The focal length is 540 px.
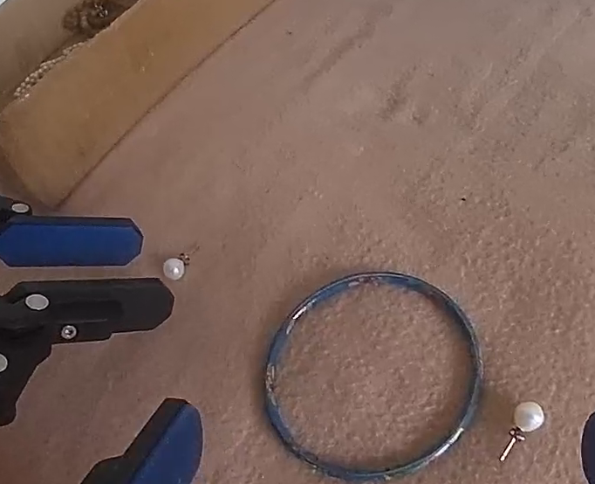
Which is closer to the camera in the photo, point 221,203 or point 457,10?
point 221,203

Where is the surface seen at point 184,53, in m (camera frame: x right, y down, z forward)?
(-0.066, -0.104, 0.283)

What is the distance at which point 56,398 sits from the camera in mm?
189

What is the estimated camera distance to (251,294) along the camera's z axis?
0.193 metres

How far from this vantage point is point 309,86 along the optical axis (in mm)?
261

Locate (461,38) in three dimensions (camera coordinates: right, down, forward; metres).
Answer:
(0.083, -0.109, 0.260)

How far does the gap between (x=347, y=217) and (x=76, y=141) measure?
14.2 centimetres

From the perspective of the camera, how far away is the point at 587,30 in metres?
0.247

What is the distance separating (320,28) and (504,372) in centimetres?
22.3

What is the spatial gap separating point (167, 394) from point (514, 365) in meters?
0.116

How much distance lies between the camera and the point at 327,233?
0.201 metres

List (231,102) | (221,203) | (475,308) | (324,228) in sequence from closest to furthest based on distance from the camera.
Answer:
1. (475,308)
2. (324,228)
3. (221,203)
4. (231,102)

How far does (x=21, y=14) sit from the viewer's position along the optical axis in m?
0.337

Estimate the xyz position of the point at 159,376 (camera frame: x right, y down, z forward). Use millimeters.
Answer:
(-50, 47, 183)

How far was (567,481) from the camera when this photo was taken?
128mm

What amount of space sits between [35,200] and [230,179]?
11.7cm

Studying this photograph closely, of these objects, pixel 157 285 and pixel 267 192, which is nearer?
pixel 157 285

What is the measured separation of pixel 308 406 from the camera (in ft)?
0.537

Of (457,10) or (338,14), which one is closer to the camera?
(457,10)

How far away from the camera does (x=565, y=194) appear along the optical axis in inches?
7.29

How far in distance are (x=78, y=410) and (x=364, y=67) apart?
0.204m

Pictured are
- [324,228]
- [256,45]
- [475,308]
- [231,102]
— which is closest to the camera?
[475,308]

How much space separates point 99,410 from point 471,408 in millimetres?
130
